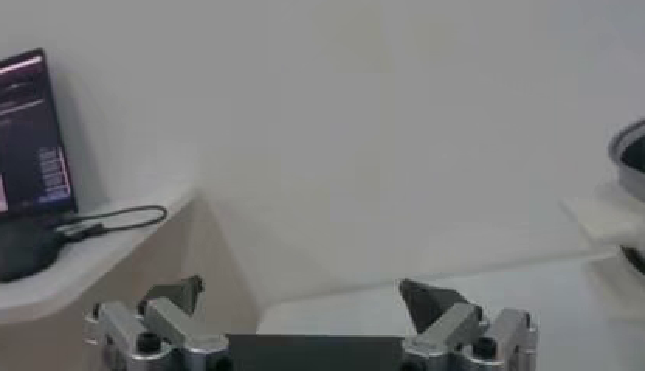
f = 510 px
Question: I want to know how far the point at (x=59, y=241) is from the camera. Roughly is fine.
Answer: The depth is 578 mm.

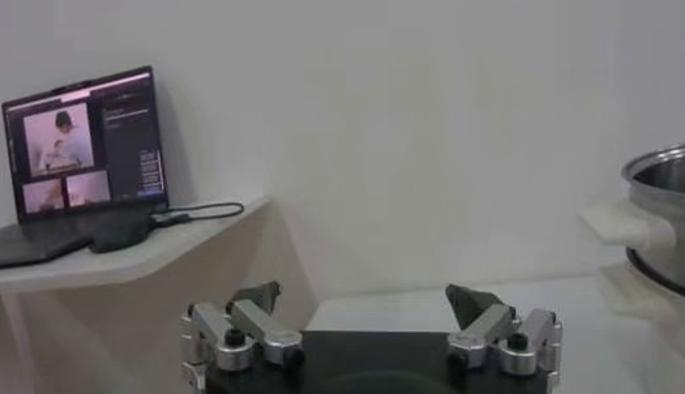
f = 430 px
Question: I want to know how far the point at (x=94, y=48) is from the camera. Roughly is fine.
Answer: The depth is 790 mm.

